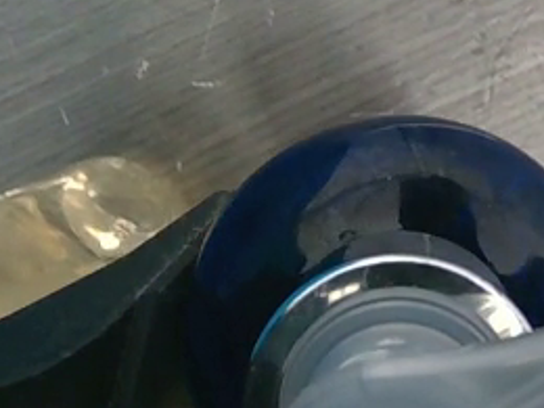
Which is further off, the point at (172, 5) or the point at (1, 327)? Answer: The point at (172, 5).
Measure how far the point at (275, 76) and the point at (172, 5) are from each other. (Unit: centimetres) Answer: 3.4cm.
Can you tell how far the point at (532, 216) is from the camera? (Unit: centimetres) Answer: 10.4cm.
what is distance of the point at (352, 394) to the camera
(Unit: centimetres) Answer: 7.5cm.
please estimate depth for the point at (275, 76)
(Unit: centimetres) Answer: 23.2cm.
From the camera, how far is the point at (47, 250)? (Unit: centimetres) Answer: 24.6cm.
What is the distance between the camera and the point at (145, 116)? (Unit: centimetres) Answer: 23.8cm.
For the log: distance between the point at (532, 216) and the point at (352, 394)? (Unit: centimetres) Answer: 4.2cm.
